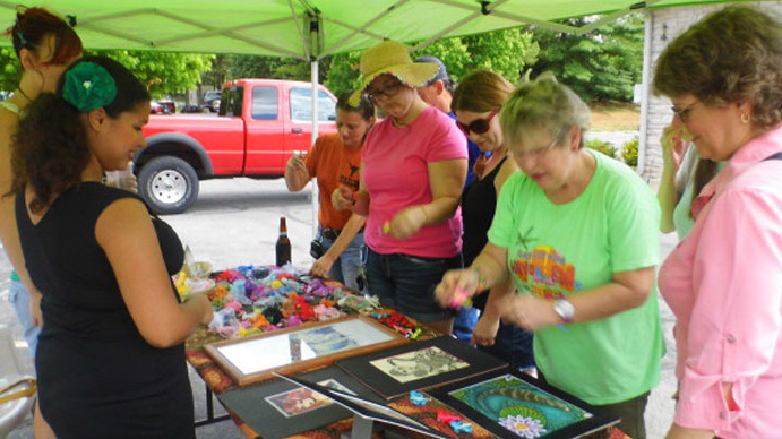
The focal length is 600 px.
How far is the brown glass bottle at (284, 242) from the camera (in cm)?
328.3
